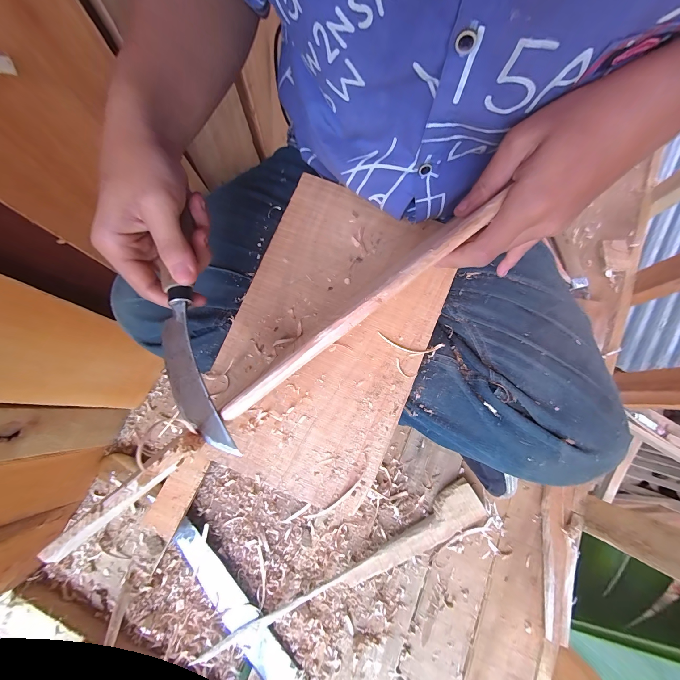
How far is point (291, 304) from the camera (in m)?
0.178
